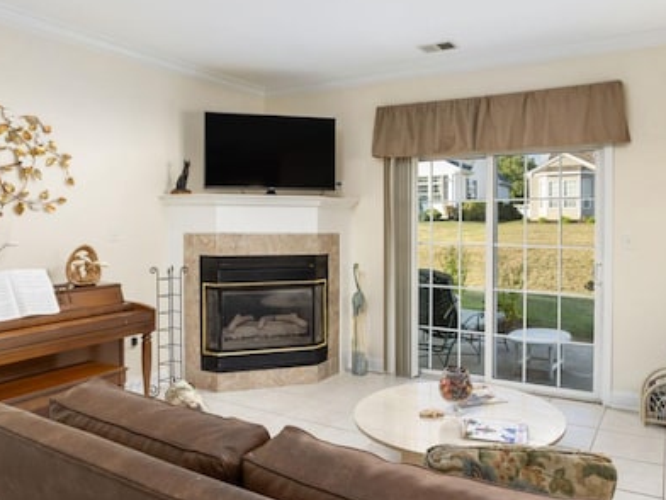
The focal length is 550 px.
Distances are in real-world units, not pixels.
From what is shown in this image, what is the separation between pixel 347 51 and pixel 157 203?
1.96 m

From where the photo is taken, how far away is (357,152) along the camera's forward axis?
5.05 meters

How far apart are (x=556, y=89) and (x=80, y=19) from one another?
333 cm

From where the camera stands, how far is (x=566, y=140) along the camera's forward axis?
155 inches

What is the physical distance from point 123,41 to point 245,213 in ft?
4.99

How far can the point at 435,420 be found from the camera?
8.63ft

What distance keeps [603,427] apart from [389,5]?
10.0 ft

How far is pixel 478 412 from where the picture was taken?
2713 millimetres

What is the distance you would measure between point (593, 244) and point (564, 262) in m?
0.26

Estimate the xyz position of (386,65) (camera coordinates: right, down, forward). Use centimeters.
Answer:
(46, -154, 464)

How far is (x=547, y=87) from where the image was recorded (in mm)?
4098

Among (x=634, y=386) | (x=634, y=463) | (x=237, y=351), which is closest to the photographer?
(x=634, y=463)

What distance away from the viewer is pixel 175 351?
4693 millimetres

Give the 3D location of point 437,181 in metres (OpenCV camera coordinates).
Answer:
(0.92, -0.60, 4.74)

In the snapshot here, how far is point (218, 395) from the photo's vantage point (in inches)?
175

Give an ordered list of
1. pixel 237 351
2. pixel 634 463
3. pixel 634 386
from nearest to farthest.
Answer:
pixel 634 463 < pixel 634 386 < pixel 237 351

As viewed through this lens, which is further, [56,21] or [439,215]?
[439,215]

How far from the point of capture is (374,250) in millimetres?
4995

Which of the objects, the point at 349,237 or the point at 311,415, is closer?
the point at 311,415

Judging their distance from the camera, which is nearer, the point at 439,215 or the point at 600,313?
the point at 600,313

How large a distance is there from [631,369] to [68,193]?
4212 mm

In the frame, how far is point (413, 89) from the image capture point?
15.5ft

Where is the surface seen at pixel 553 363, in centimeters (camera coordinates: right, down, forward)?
(176, 90, 422)
